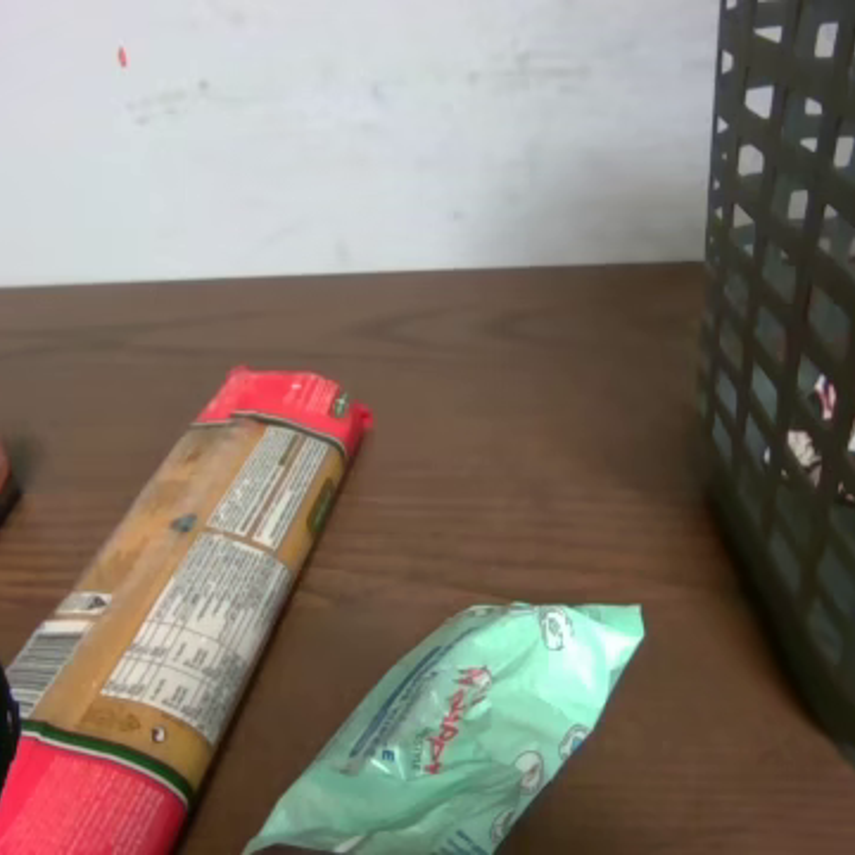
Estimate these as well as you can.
[INFO] vertical TCP jog to the mint-green packet at pixel x=469, y=725 in wrist frame: Down 4.1 inches.
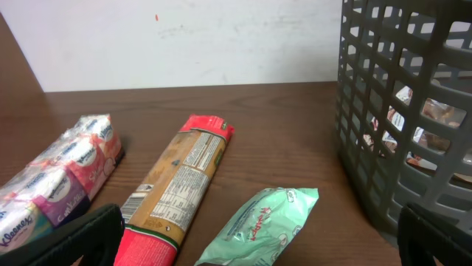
[INFO] vertical TCP jog to the mint-green packet at pixel x=264, y=225 in wrist frame: Down 4.1 inches.
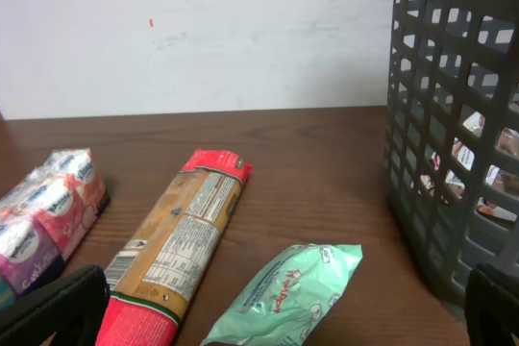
[INFO] vertical TCP jog to the mint-green packet at pixel x=291, y=293 in wrist frame: Down 4.1 inches.
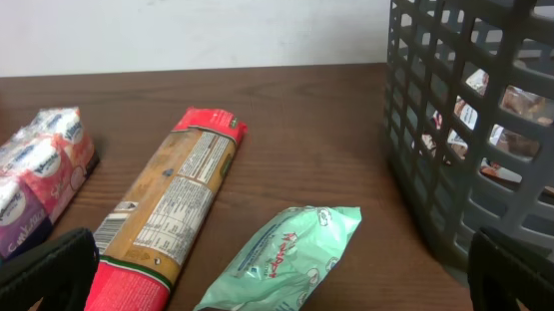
[INFO] vertical TCP jog to the mint-green packet at pixel x=283, y=262 in wrist frame: Down 4.1 inches.
